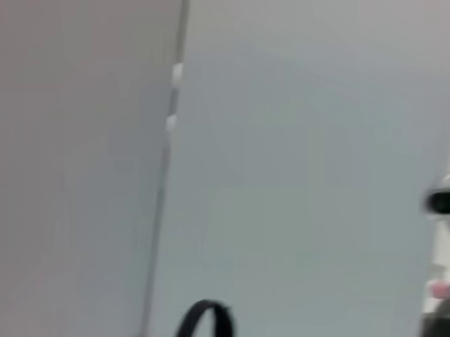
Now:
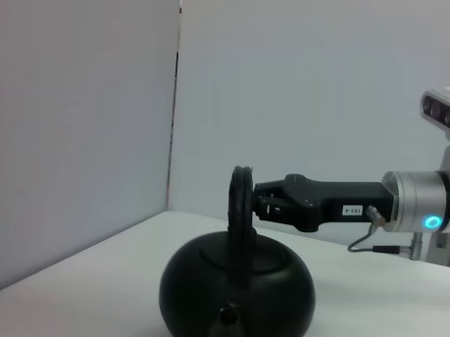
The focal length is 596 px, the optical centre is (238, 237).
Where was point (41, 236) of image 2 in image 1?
out of view
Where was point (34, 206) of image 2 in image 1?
out of view
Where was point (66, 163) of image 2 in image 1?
[36, 284]
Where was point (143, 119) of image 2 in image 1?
[122, 243]
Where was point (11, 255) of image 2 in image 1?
out of view
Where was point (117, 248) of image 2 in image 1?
out of view
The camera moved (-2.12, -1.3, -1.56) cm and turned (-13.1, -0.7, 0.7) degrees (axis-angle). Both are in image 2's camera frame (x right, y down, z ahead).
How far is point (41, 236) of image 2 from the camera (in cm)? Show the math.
Same point in image 1: out of view, so can't triangulate
Estimated depth: about 65.1 cm
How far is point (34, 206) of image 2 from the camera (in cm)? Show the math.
Same point in image 1: out of view, so can't triangulate
Estimated depth: about 62.8 cm
